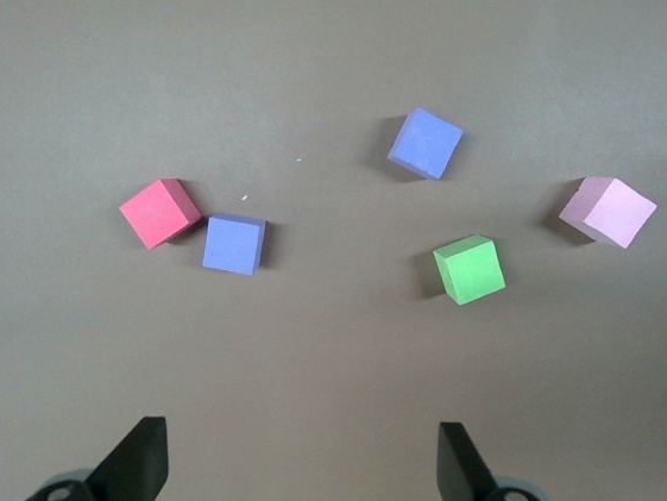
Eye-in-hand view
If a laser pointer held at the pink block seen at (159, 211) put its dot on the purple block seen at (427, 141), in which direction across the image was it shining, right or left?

right

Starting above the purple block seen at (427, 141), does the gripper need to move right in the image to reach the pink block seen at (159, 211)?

no

